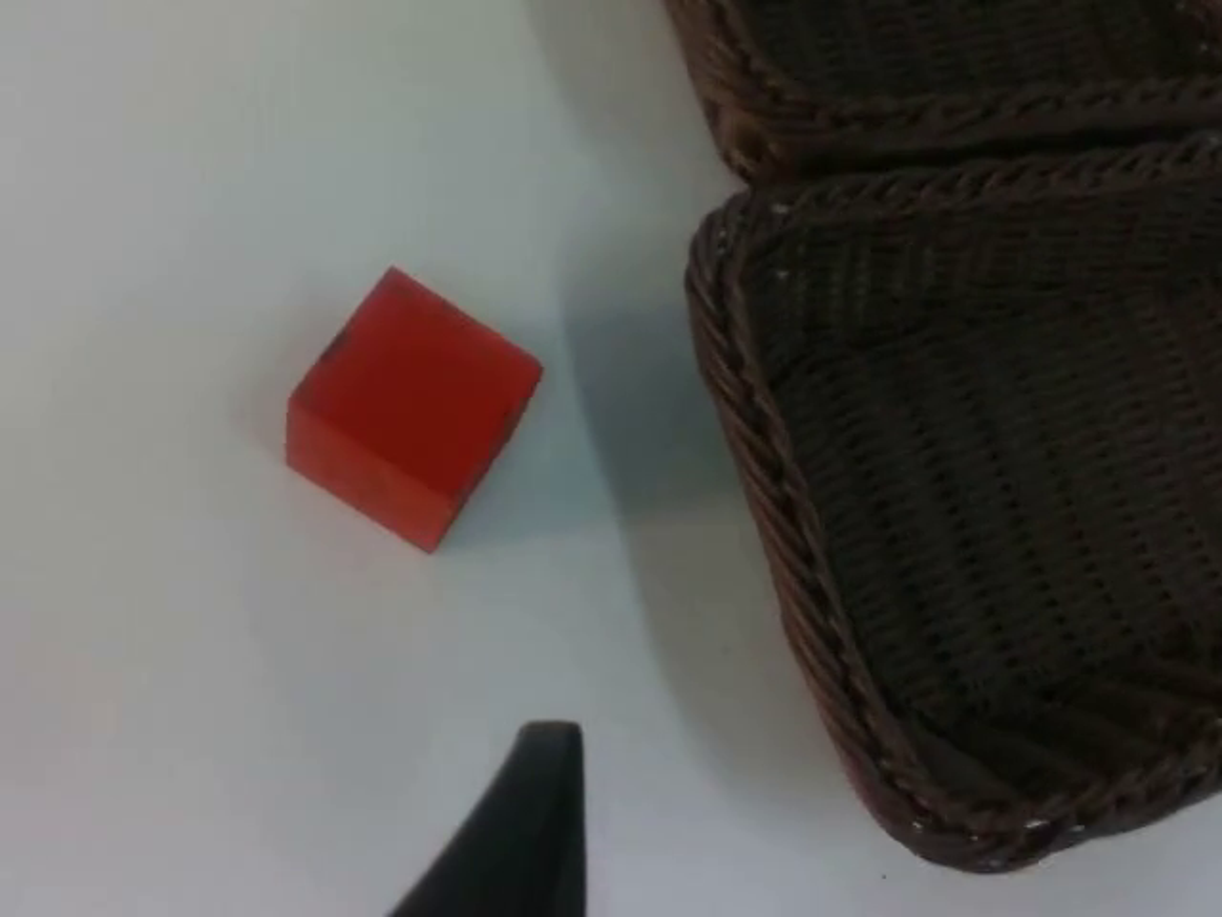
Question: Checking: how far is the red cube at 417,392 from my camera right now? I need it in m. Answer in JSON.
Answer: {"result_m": 0.304}

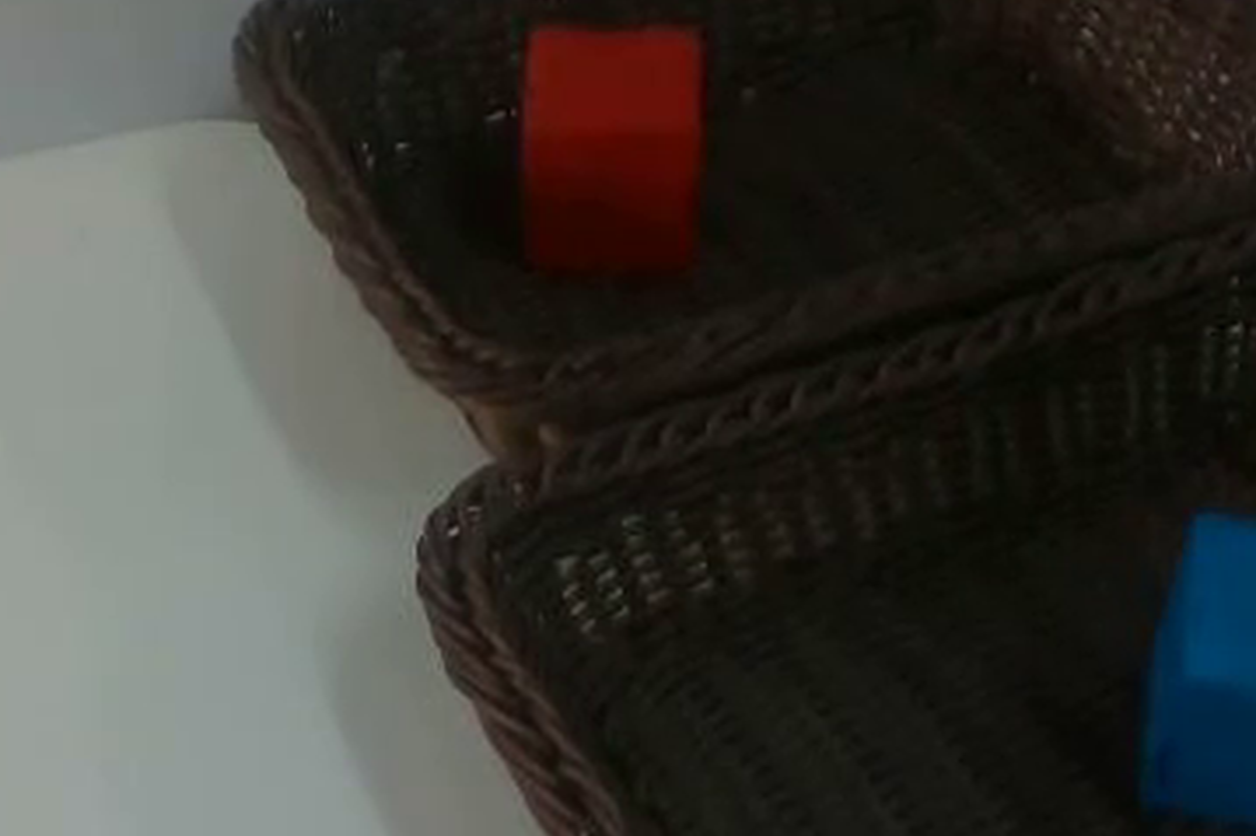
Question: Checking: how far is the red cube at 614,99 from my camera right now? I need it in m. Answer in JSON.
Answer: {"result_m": 0.591}

